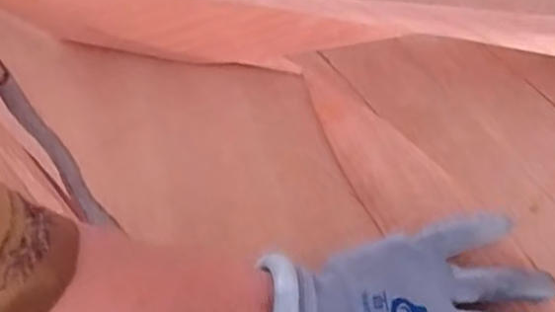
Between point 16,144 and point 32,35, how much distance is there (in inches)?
3.15

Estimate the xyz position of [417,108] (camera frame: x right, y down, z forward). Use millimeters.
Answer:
(95, -33, 397)

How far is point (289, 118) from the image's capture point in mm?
398

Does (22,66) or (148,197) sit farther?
(22,66)

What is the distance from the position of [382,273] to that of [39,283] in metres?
0.167

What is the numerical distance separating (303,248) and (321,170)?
54 mm

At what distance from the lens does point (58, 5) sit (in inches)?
15.71

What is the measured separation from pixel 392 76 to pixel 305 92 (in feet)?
0.200

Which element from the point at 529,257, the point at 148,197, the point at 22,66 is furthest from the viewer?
the point at 22,66

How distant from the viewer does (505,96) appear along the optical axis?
0.391 meters

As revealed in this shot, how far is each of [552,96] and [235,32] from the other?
0.219 m

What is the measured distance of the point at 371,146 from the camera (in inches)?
15.27

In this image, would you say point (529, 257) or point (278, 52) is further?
point (278, 52)

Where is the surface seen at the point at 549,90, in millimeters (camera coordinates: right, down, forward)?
(186, -45, 388)

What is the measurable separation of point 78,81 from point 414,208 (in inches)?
9.47

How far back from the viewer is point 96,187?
39.6 centimetres

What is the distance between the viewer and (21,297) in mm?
258

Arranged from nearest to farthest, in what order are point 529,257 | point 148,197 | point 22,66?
point 529,257
point 148,197
point 22,66

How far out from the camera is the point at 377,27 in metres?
0.395

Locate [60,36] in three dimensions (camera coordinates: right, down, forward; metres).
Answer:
(-0.143, -0.080, 0.420)

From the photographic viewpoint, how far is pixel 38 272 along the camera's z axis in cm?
26.3

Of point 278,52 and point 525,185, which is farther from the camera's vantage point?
point 278,52

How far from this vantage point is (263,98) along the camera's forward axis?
40.4 centimetres
